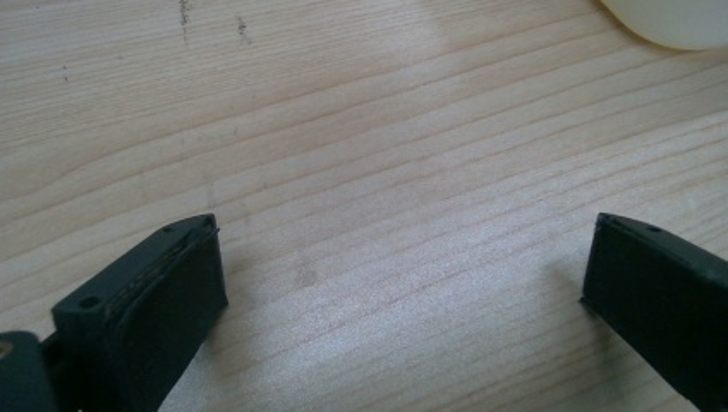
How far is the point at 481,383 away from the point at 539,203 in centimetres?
5.3

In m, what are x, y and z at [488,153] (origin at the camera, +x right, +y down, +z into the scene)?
(0.039, -0.017, 0.117)

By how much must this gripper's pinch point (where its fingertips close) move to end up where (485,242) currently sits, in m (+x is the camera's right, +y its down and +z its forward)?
(0.024, 0.003, -0.010)

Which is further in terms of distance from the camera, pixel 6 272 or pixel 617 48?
pixel 617 48

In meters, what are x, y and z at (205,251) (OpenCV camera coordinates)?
(-0.033, 0.009, 0.077)

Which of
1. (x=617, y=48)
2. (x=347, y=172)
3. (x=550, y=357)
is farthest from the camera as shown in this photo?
(x=617, y=48)

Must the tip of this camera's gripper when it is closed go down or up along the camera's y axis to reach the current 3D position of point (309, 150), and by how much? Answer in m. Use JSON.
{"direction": "up", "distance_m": 0.025}

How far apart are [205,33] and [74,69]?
4.8 cm

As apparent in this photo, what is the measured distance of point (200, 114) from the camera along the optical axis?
0.410 feet

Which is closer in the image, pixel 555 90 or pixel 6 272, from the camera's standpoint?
pixel 6 272

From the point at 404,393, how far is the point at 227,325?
47 millimetres

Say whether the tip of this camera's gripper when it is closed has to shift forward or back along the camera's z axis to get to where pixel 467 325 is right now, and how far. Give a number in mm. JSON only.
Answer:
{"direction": "back", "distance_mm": 20}

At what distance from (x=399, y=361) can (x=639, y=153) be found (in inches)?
3.87

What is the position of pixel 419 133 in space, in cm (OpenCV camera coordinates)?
(1.8, -2.4, 12.1)

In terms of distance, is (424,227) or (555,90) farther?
(555,90)

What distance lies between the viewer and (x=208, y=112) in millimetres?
125

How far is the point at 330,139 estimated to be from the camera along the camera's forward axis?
12.0cm

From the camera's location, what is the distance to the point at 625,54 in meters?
0.136

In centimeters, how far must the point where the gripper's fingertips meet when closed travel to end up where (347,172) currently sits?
2.3

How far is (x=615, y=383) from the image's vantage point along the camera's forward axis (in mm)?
87

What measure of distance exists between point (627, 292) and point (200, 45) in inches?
6.03

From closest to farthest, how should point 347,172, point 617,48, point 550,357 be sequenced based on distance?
point 550,357
point 347,172
point 617,48

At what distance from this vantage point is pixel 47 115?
12.5cm

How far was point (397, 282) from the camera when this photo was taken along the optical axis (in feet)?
0.325

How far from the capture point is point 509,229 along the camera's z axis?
0.105 m

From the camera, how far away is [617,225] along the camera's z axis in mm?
76

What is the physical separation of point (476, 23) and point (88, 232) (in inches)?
5.94
